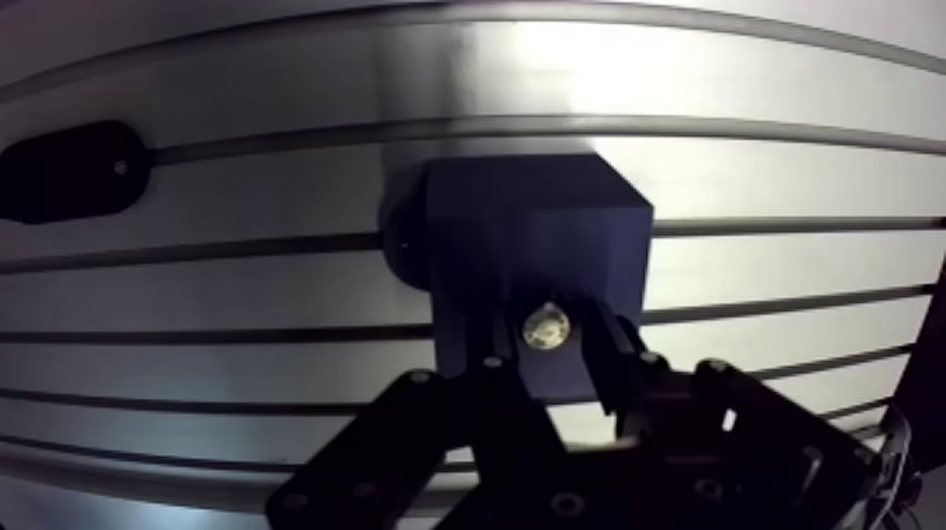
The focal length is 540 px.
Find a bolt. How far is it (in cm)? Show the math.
Position in the image: (546, 326)
Edge pixels: (529, 346), (564, 311)
Span in pixels = √((564 − 529)² + (346 − 311)²) = 49 px
Actual span ≈ 1.6 cm
Distance from the camera = focal length × actual span / span in pixels = 540 × 1.6 / 49 = 17.6 cm
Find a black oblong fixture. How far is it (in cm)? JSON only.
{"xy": [73, 169], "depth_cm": 21.1}
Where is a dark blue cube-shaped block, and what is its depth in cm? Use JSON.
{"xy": [539, 220], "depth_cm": 16.9}
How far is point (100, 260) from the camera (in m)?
0.251
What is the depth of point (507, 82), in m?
0.214
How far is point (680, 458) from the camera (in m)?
0.090
